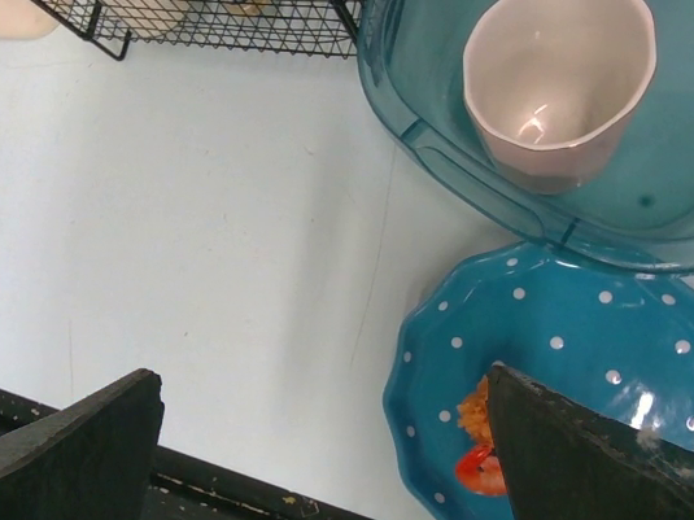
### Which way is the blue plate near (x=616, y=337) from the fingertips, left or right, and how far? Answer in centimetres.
17.0cm to the right

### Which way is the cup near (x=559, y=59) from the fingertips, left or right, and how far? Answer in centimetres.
12.9cm to the right

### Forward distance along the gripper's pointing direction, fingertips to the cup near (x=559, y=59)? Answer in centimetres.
about 21.8cm

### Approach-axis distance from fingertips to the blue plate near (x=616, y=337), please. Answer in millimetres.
about 112mm

